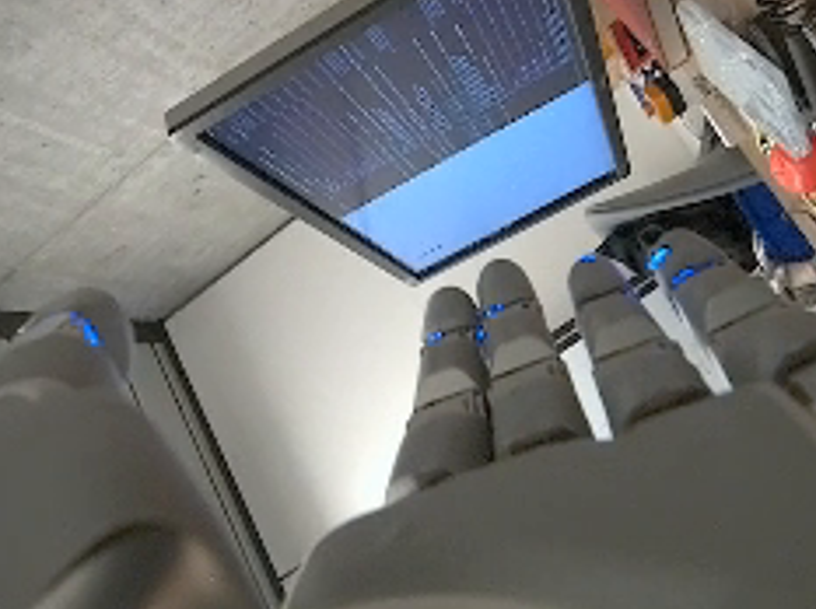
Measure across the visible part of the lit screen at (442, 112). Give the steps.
True size ≈ 33.2 cm
Edges: (291, 191), (577, 42)
Apparent size = √((577 − 291)² + (191 − 42)²) = 322 px
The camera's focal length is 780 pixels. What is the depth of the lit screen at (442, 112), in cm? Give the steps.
Depth = focal length × true size ÷ apparent size = 780 × 33.2 ÷ 322 = 80.4 cm
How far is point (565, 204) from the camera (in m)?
1.168
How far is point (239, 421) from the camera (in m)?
2.537
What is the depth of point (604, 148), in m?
1.045
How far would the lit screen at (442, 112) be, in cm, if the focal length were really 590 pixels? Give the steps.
Depth = focal length × true size ÷ apparent size = 590 × 33.2 ÷ 322 = 60.8 cm
